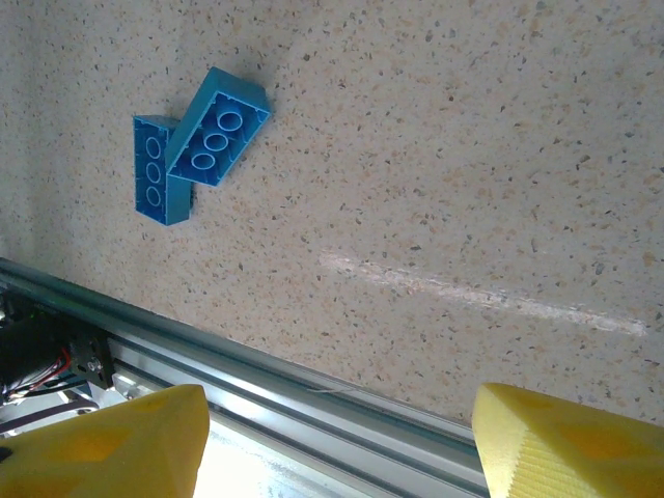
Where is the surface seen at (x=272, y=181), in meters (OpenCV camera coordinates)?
(-0.036, -0.042, 0.239)

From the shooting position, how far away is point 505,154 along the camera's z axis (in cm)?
17.2

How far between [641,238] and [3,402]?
1.719 feet

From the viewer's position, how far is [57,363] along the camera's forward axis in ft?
1.41

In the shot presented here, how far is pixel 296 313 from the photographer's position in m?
0.26

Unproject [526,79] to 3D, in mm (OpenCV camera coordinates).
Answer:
(77, -69, 160)

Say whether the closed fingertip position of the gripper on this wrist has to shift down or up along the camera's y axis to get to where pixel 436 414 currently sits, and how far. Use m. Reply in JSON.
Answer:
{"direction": "down", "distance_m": 0.059}

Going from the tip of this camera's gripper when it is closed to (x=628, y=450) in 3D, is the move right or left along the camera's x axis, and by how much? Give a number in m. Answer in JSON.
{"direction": "right", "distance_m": 0.046}

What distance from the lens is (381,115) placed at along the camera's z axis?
0.19 m

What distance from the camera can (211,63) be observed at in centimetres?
23.4

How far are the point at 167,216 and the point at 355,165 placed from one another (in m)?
0.13

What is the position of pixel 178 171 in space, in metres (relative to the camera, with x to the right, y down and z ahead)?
(-0.089, -0.047, 0.232)

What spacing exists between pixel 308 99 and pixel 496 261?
12.4cm

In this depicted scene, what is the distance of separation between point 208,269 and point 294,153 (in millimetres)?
117

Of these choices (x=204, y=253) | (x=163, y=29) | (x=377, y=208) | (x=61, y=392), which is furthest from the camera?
(x=61, y=392)

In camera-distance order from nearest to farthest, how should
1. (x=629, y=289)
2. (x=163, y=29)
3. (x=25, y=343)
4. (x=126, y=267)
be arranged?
(x=629, y=289) → (x=163, y=29) → (x=126, y=267) → (x=25, y=343)

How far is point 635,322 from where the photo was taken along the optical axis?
16.7cm

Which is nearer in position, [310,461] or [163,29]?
[163,29]

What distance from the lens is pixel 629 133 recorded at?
14.9 cm

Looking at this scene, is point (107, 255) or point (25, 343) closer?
point (107, 255)

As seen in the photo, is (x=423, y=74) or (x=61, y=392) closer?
(x=423, y=74)

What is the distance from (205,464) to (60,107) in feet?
1.11

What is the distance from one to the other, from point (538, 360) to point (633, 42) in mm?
136

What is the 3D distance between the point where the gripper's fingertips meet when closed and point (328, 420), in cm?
20.3

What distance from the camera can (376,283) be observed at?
0.738 ft

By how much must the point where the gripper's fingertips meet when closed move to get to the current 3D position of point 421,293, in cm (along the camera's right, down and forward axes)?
(4.5, -1.4, 12.0)

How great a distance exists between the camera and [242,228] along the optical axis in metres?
0.26
